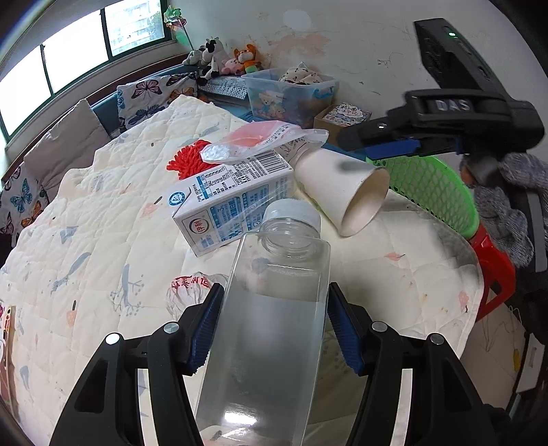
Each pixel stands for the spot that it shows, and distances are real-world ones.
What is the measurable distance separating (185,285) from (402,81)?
1.069 meters

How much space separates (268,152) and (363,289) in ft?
0.500

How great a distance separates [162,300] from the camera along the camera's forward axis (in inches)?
6.71

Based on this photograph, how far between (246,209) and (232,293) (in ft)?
0.308

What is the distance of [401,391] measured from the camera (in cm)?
11.3

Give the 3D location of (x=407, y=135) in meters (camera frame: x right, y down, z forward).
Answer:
(0.086, -0.063, 0.105)

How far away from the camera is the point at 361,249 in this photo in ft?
0.651

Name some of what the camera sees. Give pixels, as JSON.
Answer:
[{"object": "clear plastic bottle", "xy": [271, 309]}, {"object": "quilt", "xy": [86, 240]}]

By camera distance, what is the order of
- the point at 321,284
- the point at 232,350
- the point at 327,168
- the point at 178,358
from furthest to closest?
the point at 327,168
the point at 321,284
the point at 232,350
the point at 178,358

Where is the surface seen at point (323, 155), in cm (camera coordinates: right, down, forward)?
(5.1, -7.9, 19.9)

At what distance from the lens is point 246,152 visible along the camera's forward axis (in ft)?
0.601

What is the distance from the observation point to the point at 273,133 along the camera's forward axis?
0.192 meters

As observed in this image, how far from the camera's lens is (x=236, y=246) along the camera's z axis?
0.204 meters

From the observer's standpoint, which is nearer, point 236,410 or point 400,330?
point 236,410

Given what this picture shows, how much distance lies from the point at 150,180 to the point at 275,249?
0.864ft

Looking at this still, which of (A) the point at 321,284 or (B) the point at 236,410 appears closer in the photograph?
(B) the point at 236,410

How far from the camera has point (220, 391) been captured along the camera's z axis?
7.1cm

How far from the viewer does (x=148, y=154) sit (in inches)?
12.66
